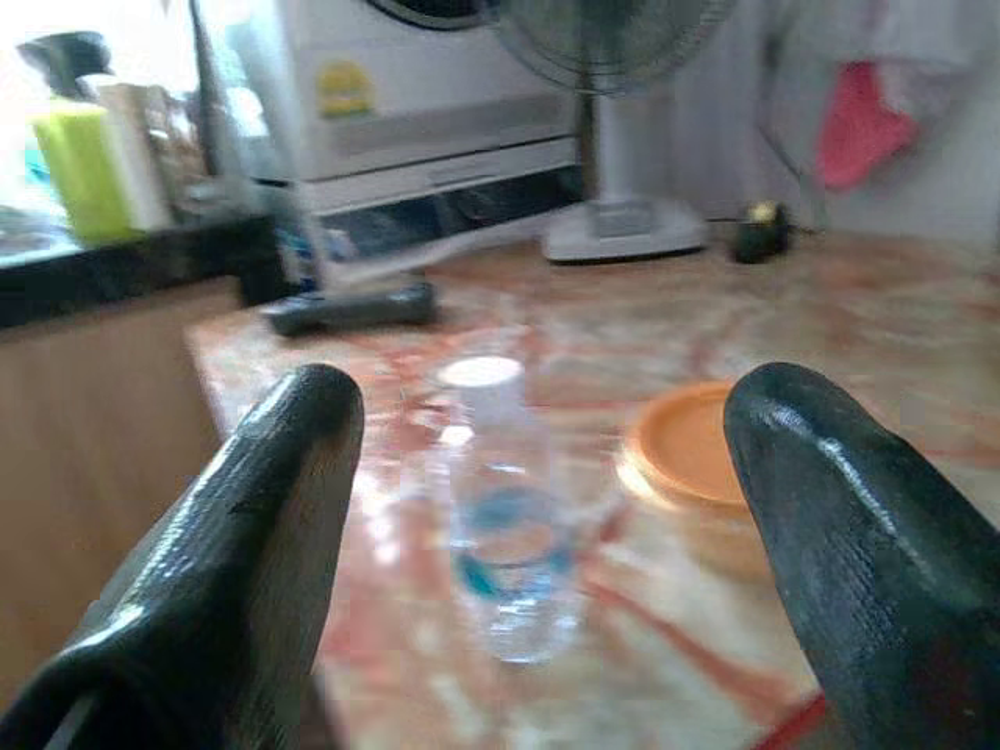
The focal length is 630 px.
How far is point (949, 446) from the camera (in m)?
0.385
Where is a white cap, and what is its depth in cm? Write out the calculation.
Position in the image: (488, 383)
Opposite edges: (455, 389), (524, 389)
Apparent size = 524 - 455 = 69 px
Physical size ≈ 2.7 cm
Depth = focal length · physical size / apparent size = 630 · 2.7 / 69 = 24.7 cm
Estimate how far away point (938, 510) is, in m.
0.064
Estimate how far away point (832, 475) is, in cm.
7.3
